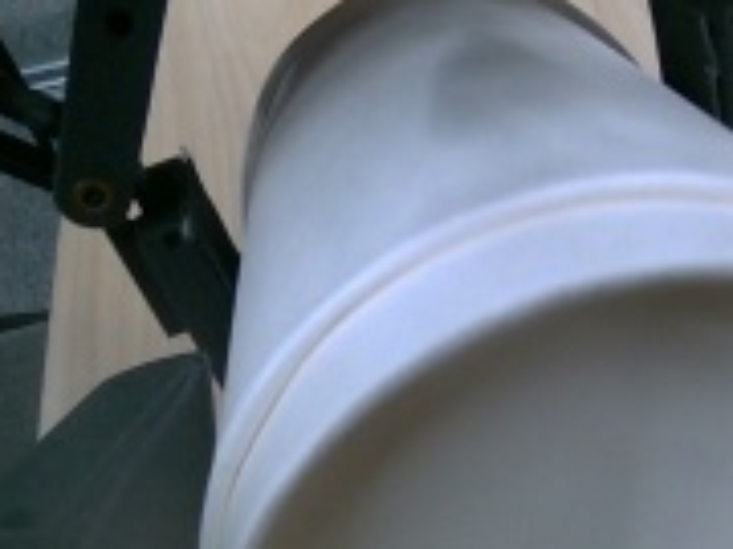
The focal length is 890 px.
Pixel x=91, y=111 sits 5 inches from the camera.
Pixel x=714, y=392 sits 2 inches from the camera.
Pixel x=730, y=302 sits 2 inches from the camera.
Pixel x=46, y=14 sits 57 inches from the camera.
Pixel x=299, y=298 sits 3 inches from the camera.
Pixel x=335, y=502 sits 2 inches from the camera.
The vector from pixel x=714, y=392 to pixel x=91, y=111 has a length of 3 inches.
